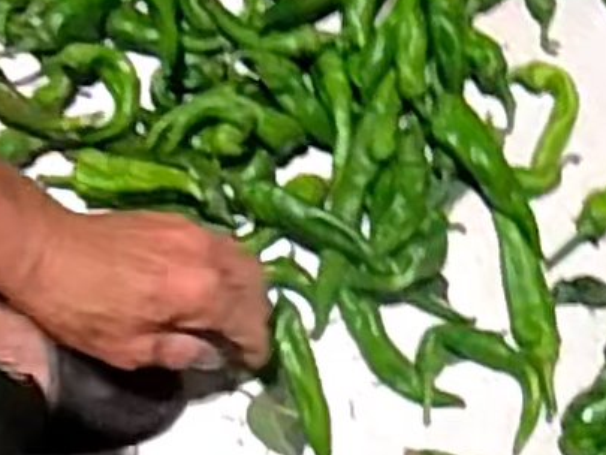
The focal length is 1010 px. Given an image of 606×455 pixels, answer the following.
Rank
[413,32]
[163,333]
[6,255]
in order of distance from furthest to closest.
1. [413,32]
2. [163,333]
3. [6,255]

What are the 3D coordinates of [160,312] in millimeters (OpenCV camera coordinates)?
(-65, 38, 467)

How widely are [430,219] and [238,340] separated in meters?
0.151

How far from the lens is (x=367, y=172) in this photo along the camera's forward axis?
23.09 inches

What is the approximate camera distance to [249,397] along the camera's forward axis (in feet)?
1.958

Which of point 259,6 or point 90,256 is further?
point 259,6

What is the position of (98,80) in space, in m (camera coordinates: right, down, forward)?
(-0.127, -0.092, 0.629)

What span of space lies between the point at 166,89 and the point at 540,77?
0.232 m

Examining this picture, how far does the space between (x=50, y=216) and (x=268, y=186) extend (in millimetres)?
162

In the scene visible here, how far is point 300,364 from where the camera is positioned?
0.588 metres

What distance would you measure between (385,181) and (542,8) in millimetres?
161

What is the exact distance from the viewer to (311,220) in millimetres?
578

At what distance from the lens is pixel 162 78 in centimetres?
62.0

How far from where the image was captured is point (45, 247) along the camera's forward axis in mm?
447

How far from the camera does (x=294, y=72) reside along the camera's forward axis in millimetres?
594

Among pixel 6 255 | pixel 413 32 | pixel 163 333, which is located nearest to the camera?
pixel 6 255

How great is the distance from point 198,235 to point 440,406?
20.0cm

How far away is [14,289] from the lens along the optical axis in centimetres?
44.6

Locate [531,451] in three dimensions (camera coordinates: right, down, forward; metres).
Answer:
(0.135, 0.132, 0.597)

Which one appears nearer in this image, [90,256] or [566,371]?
[90,256]

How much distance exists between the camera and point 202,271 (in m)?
0.475

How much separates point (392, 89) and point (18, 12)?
236 mm

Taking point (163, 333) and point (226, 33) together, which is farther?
point (226, 33)
